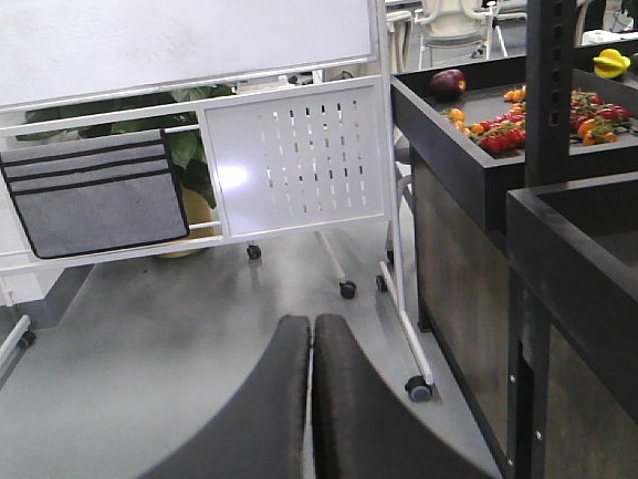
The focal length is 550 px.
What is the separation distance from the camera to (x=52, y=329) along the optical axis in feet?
6.434

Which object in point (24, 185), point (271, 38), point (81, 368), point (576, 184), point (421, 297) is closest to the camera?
point (576, 184)

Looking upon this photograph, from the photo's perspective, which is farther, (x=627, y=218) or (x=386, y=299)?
(x=386, y=299)

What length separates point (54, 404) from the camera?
1.594 m

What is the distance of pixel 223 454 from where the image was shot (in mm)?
69

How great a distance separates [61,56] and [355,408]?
1378mm

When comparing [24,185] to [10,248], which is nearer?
[24,185]

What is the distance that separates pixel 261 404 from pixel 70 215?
1469mm

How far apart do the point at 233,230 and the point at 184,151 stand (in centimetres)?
48.3

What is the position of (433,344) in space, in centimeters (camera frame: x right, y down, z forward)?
(33.0, 30.3, 160.1)

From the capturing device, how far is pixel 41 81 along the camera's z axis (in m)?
1.263

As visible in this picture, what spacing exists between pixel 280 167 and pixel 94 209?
1.600 ft

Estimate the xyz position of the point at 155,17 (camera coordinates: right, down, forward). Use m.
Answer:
(-0.370, -0.503, 1.223)

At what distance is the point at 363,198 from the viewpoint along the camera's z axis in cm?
146.6

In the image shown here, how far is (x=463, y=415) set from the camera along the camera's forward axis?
135.8cm

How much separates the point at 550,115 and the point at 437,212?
24.09 inches

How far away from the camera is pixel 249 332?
5.886ft

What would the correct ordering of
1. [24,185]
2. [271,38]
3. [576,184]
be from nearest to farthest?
[576,184] < [271,38] < [24,185]

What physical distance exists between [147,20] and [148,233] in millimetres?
535

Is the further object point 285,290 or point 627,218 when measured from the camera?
point 285,290

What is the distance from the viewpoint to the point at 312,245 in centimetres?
230.4

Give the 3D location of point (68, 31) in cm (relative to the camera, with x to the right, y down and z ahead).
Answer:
(-56.6, -46.9, 121.9)

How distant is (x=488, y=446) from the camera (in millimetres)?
1228
